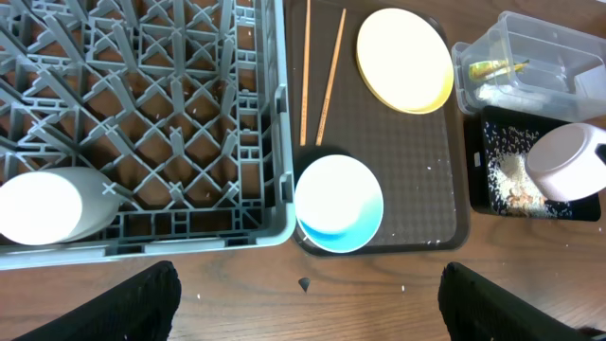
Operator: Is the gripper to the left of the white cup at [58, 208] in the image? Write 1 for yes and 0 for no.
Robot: 0
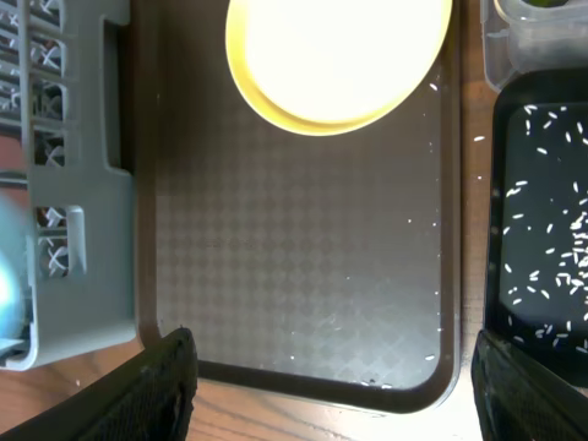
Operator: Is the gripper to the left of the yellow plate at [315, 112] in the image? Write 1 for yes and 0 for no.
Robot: 0
